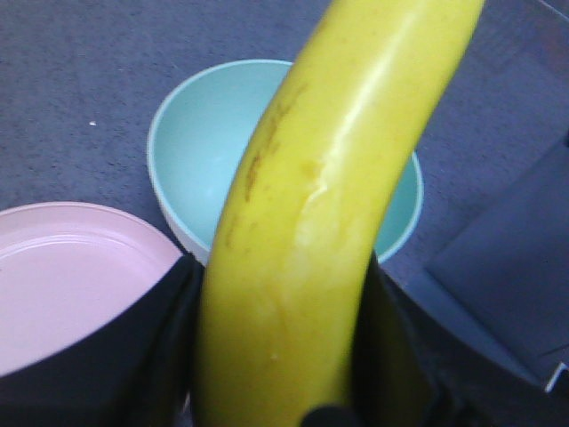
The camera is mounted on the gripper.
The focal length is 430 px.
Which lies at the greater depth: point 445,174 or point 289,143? Point 445,174.
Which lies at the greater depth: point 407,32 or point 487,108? Point 487,108.
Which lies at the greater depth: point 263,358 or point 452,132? Point 452,132.
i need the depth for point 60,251 12.5 inches.
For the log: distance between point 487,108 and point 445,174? 5.8 inches.
